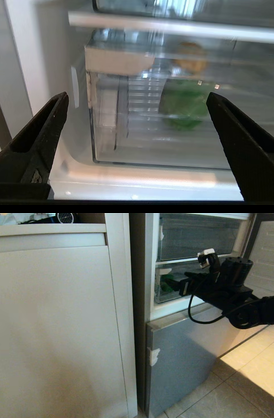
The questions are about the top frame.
Quick one: pixel x=57, y=178 nearer the lens than pixel x=102, y=154?
Yes

Depth of pixel x=115, y=167 from the viewer?
Estimated at 20.3 cm.

How do pixel x=48, y=86 and pixel x=118, y=184 compare, which is closer to the camera?
Going with pixel x=48, y=86.

depth from camera for pixel x=104, y=182
19.2 cm or so.

